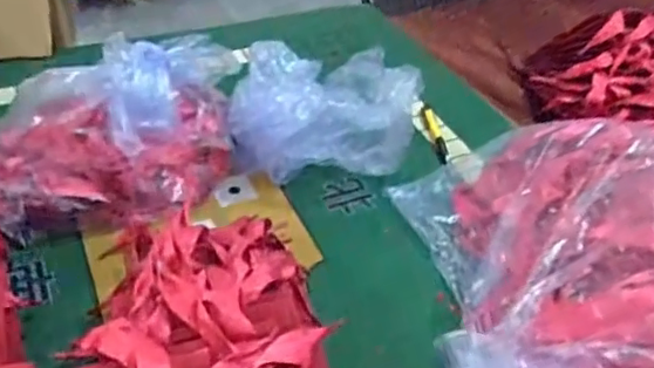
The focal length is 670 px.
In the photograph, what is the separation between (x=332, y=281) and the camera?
0.658 metres

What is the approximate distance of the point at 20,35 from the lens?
1.188 metres

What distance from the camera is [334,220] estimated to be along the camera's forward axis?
0.710 metres

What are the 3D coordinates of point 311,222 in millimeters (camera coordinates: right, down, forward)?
(-17, 40, 708)

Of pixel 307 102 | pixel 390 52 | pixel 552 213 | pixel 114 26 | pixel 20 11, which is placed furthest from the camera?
pixel 114 26

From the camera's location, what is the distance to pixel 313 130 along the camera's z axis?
70.5 centimetres

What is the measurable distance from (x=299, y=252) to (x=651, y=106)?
1.568ft

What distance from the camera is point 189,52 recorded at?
2.428 ft

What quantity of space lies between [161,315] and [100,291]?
16.4 centimetres

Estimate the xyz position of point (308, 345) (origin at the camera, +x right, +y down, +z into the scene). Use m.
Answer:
(-0.013, 0.113, 0.470)

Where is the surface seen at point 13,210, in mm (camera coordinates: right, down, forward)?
(-287, 24, 613)

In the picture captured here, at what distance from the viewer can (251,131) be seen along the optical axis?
709 mm

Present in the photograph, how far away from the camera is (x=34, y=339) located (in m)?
0.561

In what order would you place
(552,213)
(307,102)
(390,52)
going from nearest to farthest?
(552,213) → (307,102) → (390,52)

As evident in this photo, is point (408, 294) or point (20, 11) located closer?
point (408, 294)

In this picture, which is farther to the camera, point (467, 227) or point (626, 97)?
point (626, 97)

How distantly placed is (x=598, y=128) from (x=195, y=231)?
367mm

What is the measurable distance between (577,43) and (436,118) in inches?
8.84

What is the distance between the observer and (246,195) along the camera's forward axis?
735 millimetres

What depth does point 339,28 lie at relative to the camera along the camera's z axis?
2.991 ft

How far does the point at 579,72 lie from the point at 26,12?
0.932 meters

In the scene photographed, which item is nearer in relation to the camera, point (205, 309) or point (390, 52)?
point (205, 309)

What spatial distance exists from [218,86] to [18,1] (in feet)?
1.951
